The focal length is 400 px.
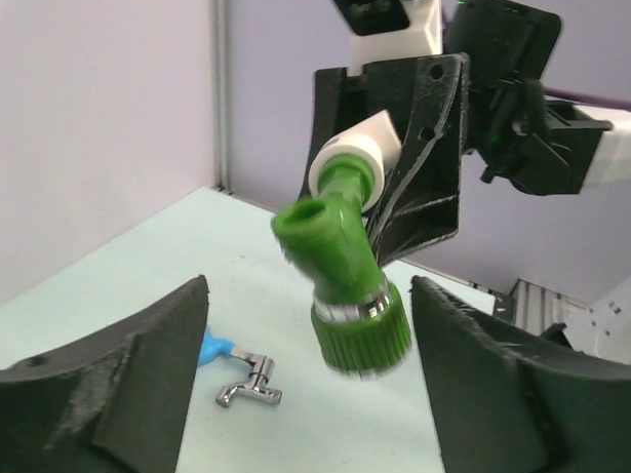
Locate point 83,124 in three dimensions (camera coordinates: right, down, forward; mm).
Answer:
(-375, -181, 642)

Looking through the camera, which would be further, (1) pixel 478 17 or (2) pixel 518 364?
(1) pixel 478 17

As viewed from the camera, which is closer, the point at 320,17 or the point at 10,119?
the point at 10,119

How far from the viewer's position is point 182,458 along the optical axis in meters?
0.467

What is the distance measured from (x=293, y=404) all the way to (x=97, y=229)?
1.595ft

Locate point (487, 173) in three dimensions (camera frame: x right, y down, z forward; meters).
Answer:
(0.139, -0.050, 0.322)

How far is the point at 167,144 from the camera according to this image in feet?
2.711

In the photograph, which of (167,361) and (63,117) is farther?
(63,117)

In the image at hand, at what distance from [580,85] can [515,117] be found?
430 mm

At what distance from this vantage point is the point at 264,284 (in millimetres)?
728

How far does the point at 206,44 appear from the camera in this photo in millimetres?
829

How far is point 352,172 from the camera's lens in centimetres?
19.4

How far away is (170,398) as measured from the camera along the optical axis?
4.30 inches

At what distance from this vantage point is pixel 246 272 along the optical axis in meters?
0.748

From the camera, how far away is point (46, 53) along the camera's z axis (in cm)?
55.4

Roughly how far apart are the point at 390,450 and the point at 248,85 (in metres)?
0.748

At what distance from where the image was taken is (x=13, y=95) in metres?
0.536

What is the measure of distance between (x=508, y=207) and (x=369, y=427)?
18.86 inches

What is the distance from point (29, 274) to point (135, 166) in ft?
0.861

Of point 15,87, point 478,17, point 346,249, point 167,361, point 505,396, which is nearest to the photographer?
point 505,396

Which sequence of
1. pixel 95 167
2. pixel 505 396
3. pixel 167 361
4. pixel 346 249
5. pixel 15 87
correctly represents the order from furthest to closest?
pixel 95 167
pixel 15 87
pixel 346 249
pixel 167 361
pixel 505 396

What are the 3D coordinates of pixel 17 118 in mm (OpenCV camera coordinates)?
(-413, -164, 549)

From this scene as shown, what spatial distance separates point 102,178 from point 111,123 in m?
0.097
